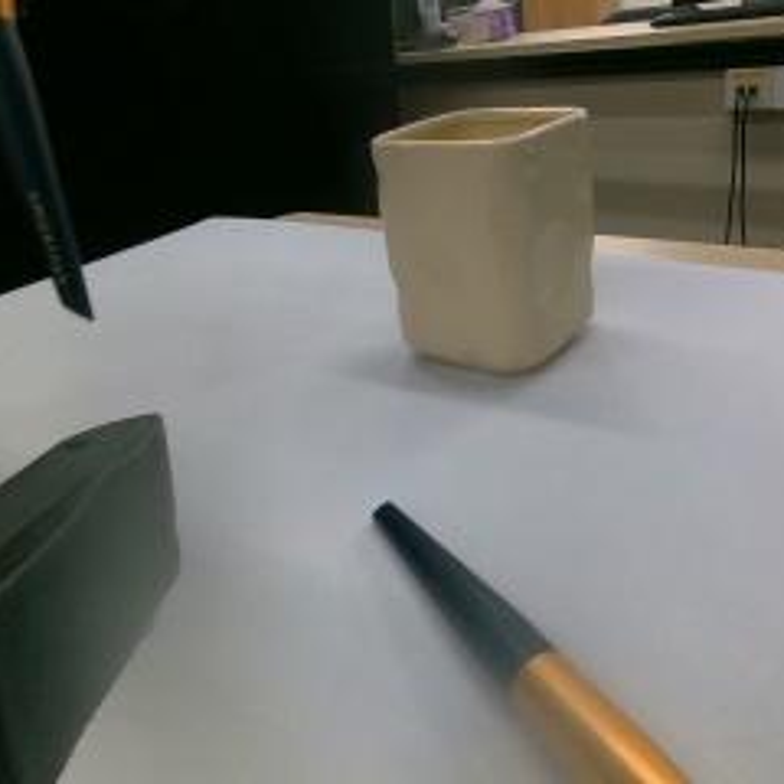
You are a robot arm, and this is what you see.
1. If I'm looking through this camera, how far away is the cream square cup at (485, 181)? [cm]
28.6 centimetres.
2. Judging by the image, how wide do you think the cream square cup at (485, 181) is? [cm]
9.6 centimetres.
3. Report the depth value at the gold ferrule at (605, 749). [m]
0.147 metres.
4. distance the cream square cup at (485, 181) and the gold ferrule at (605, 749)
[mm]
212 millimetres.
